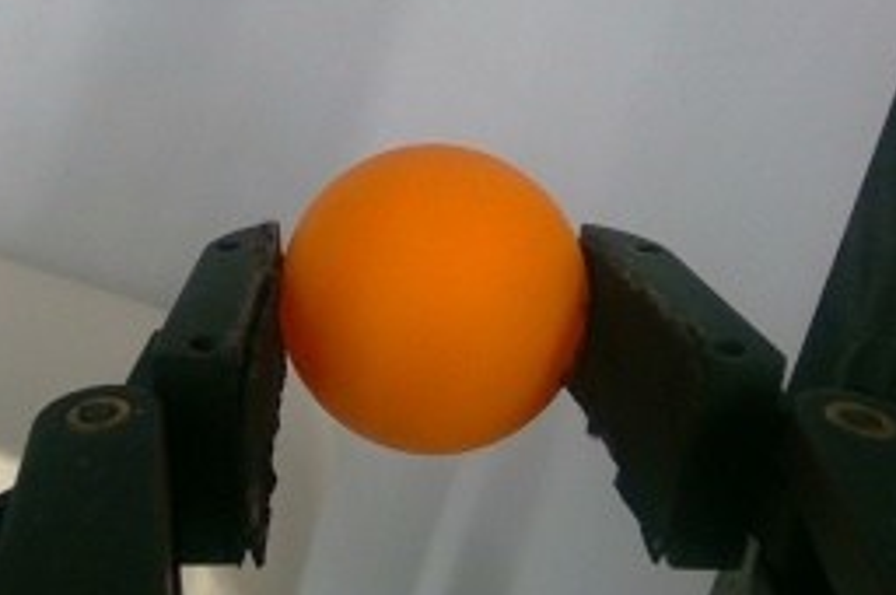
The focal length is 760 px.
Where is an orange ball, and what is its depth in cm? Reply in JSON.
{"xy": [432, 267], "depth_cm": 7.6}
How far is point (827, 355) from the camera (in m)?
0.363
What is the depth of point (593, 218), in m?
0.268
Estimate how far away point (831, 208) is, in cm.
25.7
